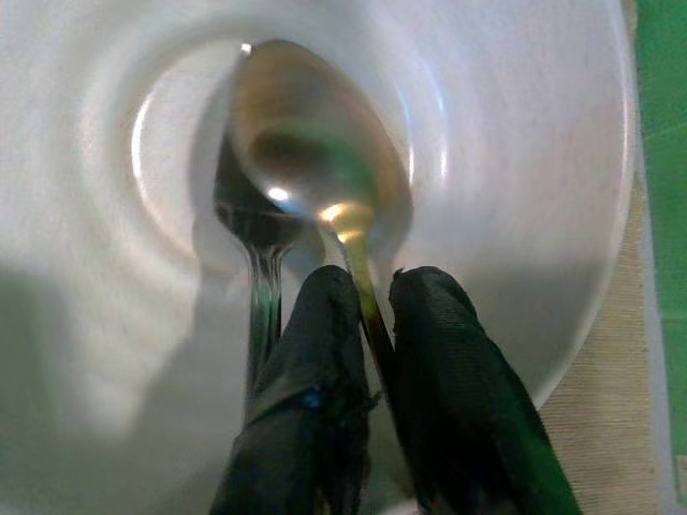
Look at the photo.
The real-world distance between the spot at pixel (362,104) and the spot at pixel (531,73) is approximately 1.8 inches.
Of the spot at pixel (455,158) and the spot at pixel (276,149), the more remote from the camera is the spot at pixel (455,158).
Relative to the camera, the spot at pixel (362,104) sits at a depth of 4.8 inches.
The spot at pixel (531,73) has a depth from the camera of 4.6 inches.
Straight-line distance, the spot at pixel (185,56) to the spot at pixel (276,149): 1.4 inches.
